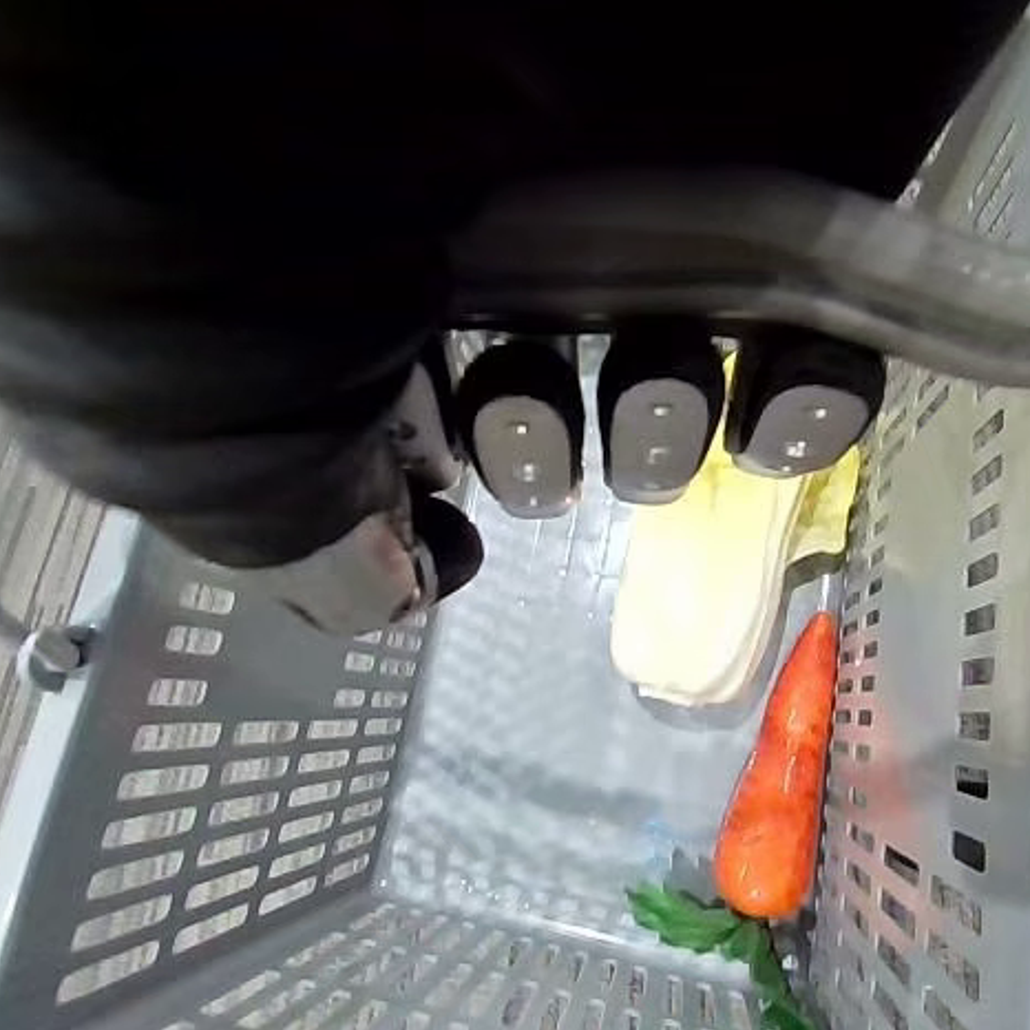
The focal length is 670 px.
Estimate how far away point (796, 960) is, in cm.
30.6
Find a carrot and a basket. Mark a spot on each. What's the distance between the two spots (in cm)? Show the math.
Carrot: at (754, 867), depth ≈ 28.7 cm
Basket: at (272, 825), depth ≈ 25.6 cm
Gap in the image plane ≈ 19.7 cm
Depth gap = 28.7 - 25.6 = 3.1 cm
Straight-line distance = sqrt(gap in the image plane^2 + depth gap^2) = sqrt(19.7^2 + 3.1^2) = 19.9 cm
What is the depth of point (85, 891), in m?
0.19
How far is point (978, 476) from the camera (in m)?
0.20
